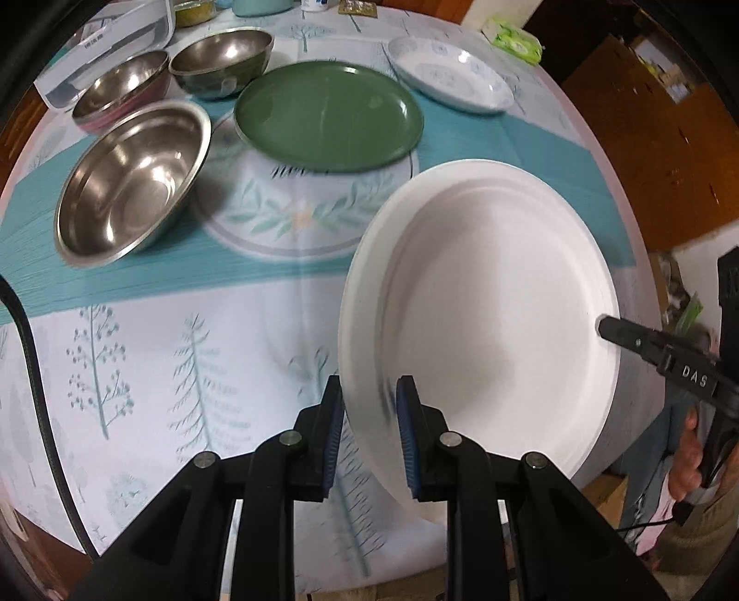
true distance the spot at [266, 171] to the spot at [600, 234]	40.9 centimeters
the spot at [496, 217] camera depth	15.5 centimeters
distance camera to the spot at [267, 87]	19.8 centimeters
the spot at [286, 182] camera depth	20.0 centimeters
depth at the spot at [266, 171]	19.8 centimeters
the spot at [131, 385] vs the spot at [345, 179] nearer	the spot at [131, 385]
